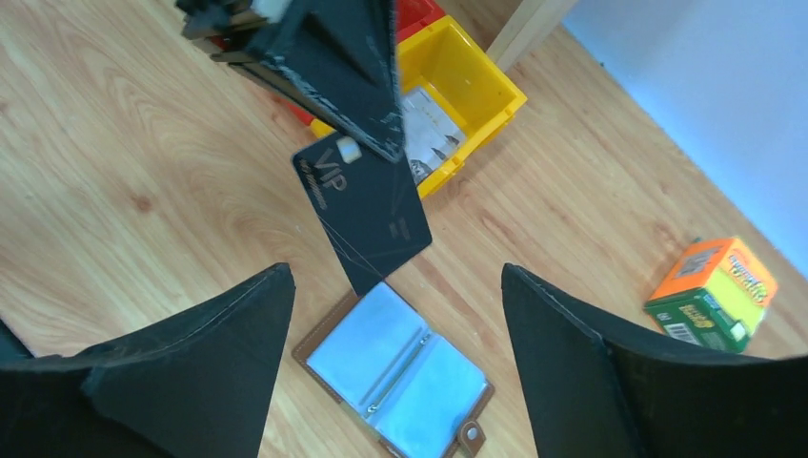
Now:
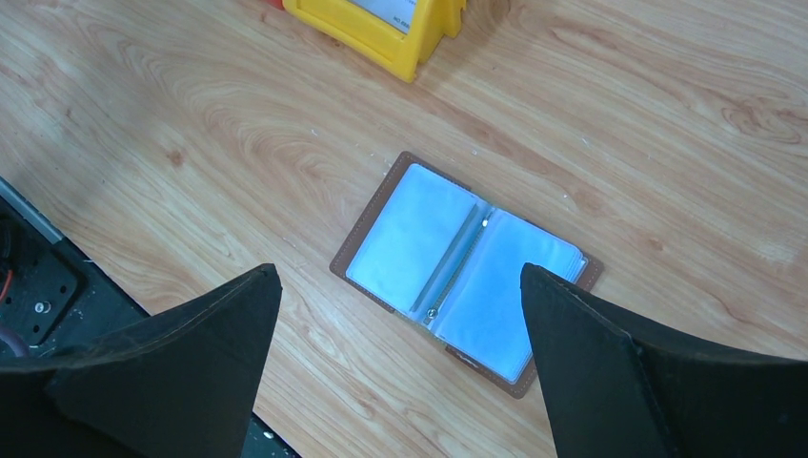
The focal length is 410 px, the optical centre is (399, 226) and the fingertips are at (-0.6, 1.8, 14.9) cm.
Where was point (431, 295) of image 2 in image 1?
[377, 392]
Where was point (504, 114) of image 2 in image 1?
[445, 263]
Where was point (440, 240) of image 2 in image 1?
[391, 348]
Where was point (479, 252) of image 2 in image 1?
[420, 364]
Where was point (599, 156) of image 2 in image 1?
[499, 310]
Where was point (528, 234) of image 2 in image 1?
[454, 356]
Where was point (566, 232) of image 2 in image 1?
[473, 360]
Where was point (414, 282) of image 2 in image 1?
[365, 379]
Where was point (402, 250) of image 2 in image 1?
[359, 350]
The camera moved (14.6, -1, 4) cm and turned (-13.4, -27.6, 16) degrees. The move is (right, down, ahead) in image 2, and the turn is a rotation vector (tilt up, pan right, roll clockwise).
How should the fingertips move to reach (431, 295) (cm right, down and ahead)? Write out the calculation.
In image 1: (377, 392)
Lens distortion: small
With the camera's turn undone = (377, 392) rotated by (13.4, 27.6, -16) degrees = (617, 271)
Disparity in x = 617 − 431 = 186 px
Pixels from centre = 617 − 399 = 218 px
Depth = (focal length × move right − pixels from centre × move ahead) ÷ disparity = (410 × 14.6 − 218 × 4) ÷ 186 = (5986 − 872) ÷ 186 = 5114 ÷ 186 = 27.5 cm
Right of the camera = (x − centre x) × depth ÷ focal length = (431 − 399) × 27.5 ÷ 410 = 2.1 cm
Down from the camera = (y − centre y) × depth ÷ focal length = (295 − 226) × 27.5 ÷ 410 = 4.6 cm
From the fingertips = (right, down, depth) − fingertips = (2.1, 4.6, 27.5) − (-0.6, 1.8, 14.9) = (2.7, 2.8, 12.6) cm
Would the fingertips close on that exact spot? no
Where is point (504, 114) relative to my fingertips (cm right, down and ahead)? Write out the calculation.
In image 1: (445, 263)
Lens distortion: small
With the camera's turn undone = (445, 263) rotated by (13.4, 27.6, -16) degrees = (671, 114)
Disparity in x = 671 − 504 = 167 px
Pixels from centre = 671 − 399 = 272 px
Depth = (focal length × move right − pixels from centre × move ahead) ÷ disparity = (410 × 14.6 − 272 × 4) ÷ 167 = (5986 − 1088) ÷ 167 = 4898 ÷ 167 = 29.3 cm
Right of the camera = (x − centre x) × depth ÷ focal length = (504 − 399) × 29.3 ÷ 410 = 7.5 cm
Down from the camera = (y − centre y) × depth ÷ focal length = (114 − 226) × 29.3 ÷ 410 = -8.0 cm
From the fingertips = (right, down, depth) − fingertips = (7.5, -8.0, 29.3) − (-0.6, 1.8, 14.9) = (8.1, -9.8, 14.4) cm
Would the fingertips close on that exact spot? no
